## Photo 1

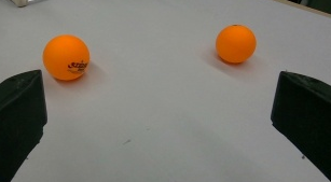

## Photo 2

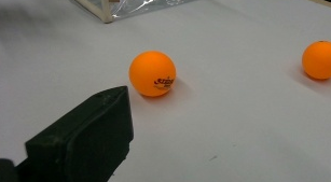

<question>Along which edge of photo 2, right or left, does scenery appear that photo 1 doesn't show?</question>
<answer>Left.</answer>
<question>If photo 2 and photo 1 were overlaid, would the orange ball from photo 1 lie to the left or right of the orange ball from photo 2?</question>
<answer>Left.</answer>
